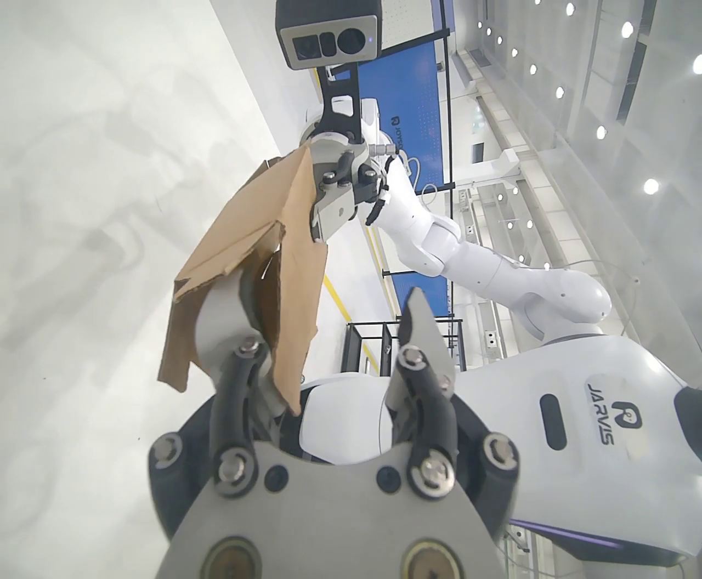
How far does the camera sit from the surface at (437, 454) (m)? Number only.
0.060

Which object has the greater depth, the surface at (90, 391) or the surface at (435, 289)?
surface at (435, 289)

Checking: how far is the surface at (374, 49) from my camera right now (m)? Number only.
0.165

How far off is the surface at (497, 55) from whoever took this picture (m)? Number only.
5.229

From this vantage point, how far off is the surface at (565, 159) (m)? Number only.
4.500

distance camera the surface at (126, 503)
Answer in m. Number only.
0.243

